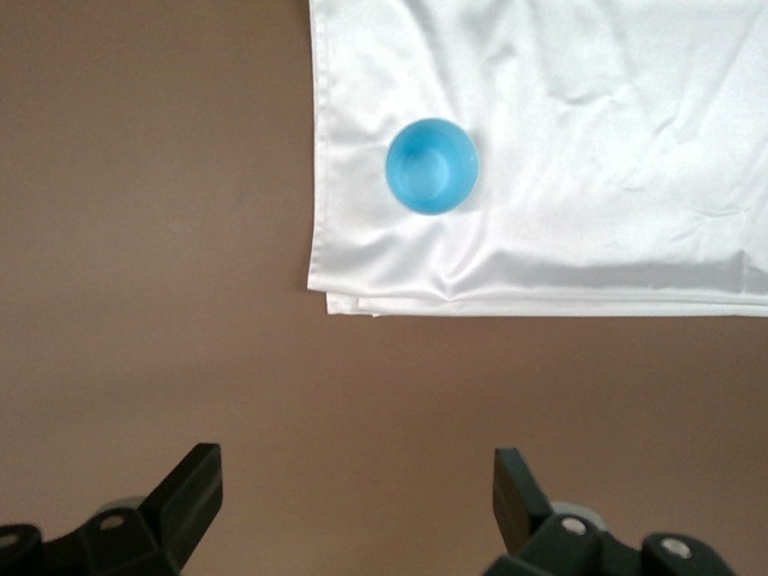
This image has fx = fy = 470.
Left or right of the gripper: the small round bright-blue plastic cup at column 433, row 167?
right
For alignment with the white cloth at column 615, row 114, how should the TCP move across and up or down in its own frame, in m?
right by 0.23 m and up by 0.21 m
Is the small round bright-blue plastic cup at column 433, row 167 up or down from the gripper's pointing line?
up
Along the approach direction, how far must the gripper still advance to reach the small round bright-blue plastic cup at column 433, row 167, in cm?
~30 cm
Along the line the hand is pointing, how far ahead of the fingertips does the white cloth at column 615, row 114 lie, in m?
~0.30 m
